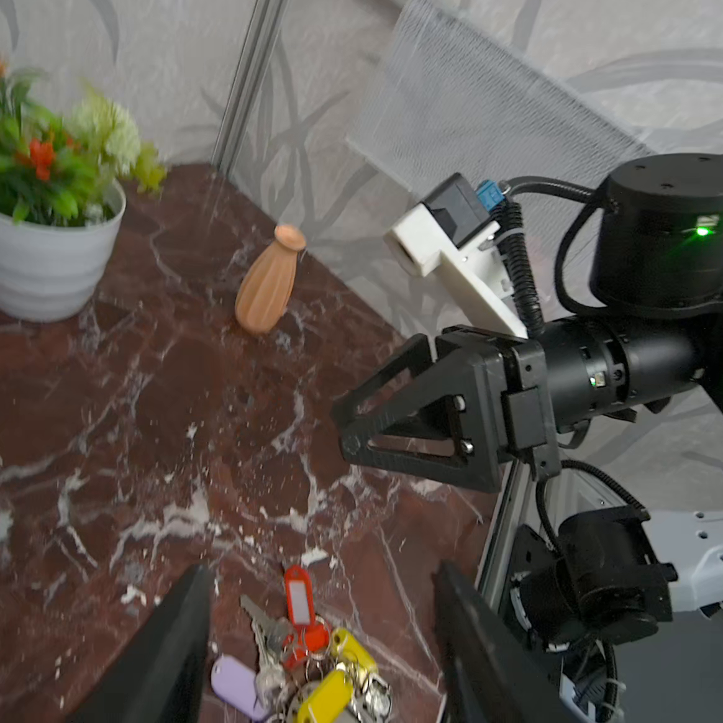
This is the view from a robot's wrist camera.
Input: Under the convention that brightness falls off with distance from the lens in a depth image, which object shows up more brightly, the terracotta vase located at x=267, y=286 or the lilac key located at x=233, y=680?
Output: the lilac key
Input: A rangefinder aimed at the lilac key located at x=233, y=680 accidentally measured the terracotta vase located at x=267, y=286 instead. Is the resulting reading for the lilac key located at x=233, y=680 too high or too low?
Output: too high
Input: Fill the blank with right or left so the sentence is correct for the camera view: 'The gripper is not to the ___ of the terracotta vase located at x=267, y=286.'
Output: left
